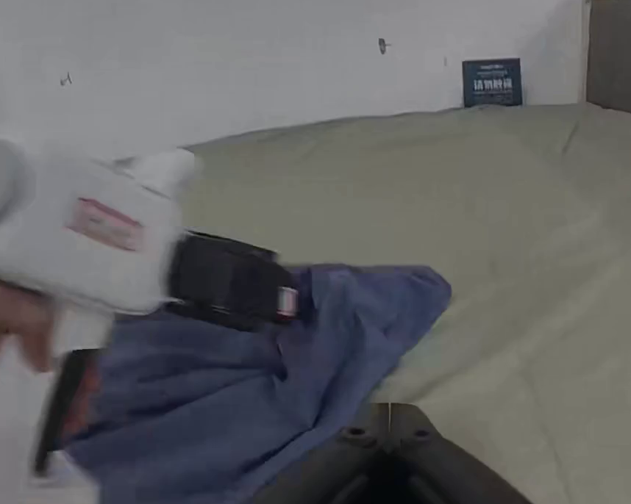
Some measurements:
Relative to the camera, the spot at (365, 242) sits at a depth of 54 centimeters.
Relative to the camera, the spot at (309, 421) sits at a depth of 33 centimeters.
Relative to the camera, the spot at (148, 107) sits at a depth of 116 centimeters.
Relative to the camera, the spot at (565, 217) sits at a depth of 49 centimeters.
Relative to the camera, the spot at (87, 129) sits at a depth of 121 centimeters.
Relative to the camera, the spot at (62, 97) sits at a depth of 115 centimeters.
